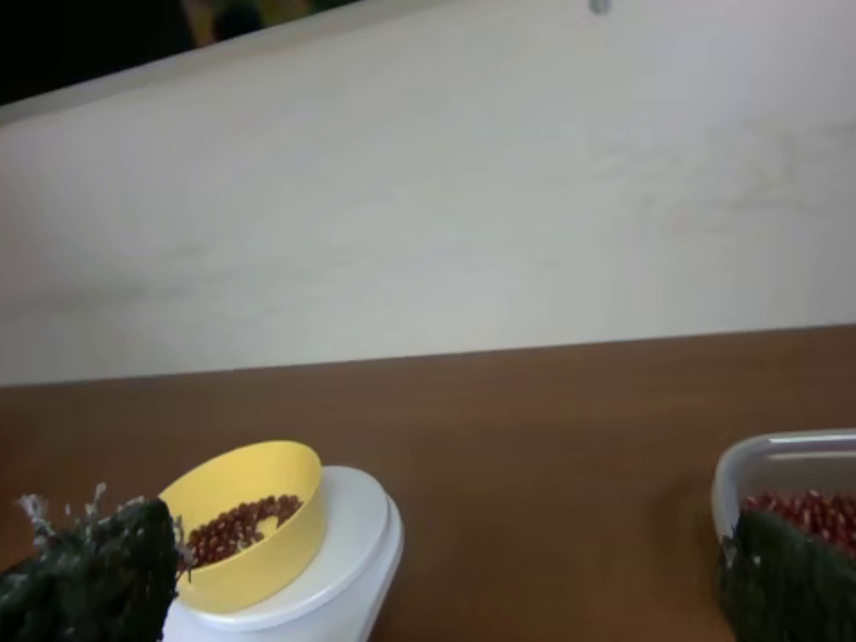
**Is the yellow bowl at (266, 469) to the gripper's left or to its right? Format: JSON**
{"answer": "left"}

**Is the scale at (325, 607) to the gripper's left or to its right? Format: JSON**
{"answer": "left"}

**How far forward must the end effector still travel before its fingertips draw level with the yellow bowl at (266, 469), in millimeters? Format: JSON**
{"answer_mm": 260}

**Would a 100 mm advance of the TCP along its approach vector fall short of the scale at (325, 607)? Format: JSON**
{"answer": true}

